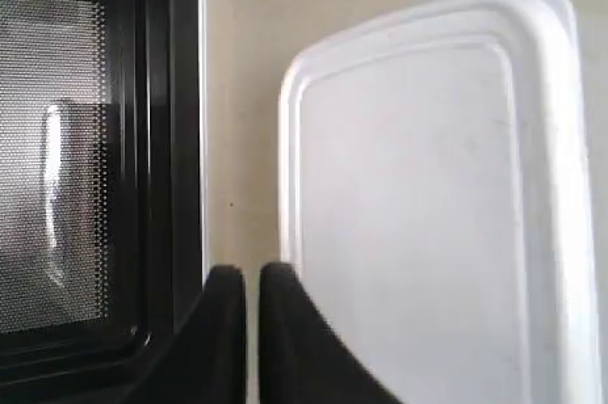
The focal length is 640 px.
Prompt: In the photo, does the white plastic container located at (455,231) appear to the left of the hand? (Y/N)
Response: N

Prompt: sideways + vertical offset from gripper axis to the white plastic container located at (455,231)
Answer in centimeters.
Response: right 6.3, down 2.1

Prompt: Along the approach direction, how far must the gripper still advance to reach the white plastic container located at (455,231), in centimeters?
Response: 6.8

